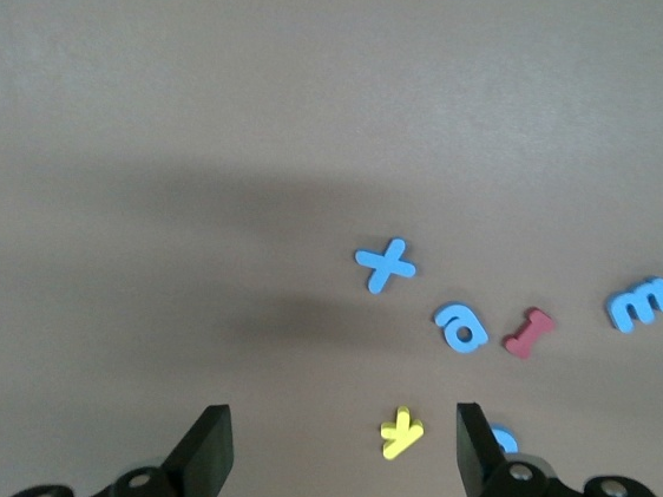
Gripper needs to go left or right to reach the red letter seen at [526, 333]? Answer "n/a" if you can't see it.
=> right
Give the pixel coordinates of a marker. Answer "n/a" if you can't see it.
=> n/a
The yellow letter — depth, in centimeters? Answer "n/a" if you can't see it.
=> 30.4
